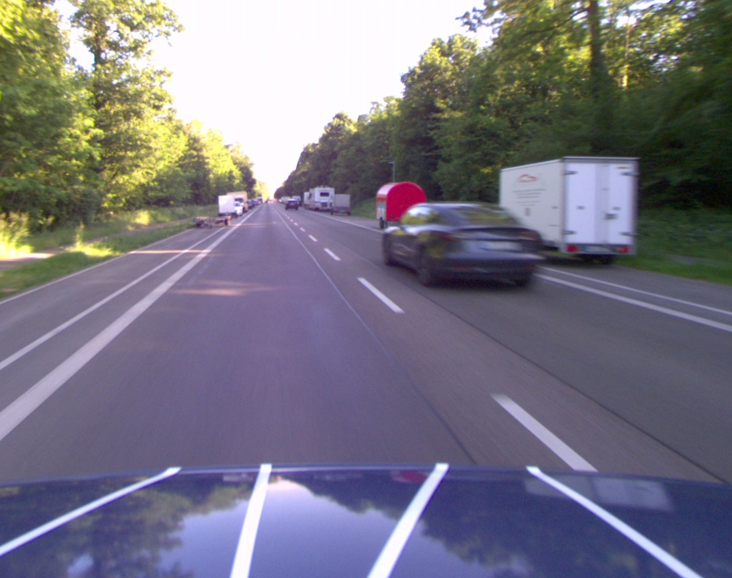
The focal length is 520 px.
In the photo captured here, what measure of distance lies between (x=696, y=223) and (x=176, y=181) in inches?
1731

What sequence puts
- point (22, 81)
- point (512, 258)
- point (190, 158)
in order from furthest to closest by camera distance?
point (190, 158)
point (22, 81)
point (512, 258)

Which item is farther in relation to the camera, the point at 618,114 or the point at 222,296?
the point at 618,114

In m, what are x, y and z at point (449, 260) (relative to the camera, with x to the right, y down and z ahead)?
(1.11, -0.46, 8.01)

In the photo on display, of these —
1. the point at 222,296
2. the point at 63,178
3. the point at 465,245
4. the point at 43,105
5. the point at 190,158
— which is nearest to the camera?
the point at 465,245

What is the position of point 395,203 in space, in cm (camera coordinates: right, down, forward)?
(120, -444, 2679)

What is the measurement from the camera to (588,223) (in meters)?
12.2

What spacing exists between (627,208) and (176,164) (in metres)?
49.7

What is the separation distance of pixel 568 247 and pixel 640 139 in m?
13.9

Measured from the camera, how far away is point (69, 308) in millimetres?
7851

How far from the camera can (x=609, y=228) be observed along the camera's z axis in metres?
12.3

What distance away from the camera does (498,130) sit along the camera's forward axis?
37831mm

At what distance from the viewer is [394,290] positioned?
9.54 m

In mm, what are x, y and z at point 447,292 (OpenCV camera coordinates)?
(1094, -9, 8221)

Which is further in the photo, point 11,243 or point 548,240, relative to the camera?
point 11,243

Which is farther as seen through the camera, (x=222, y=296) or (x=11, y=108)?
(x=11, y=108)

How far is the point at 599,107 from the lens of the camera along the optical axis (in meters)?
19.7

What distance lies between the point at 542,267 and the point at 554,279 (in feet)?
0.66

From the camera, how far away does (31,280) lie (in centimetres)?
1089

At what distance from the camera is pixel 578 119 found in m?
21.1

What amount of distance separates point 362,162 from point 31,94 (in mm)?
58065

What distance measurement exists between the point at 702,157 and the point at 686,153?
2.20ft

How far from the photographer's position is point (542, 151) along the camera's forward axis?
22.8m
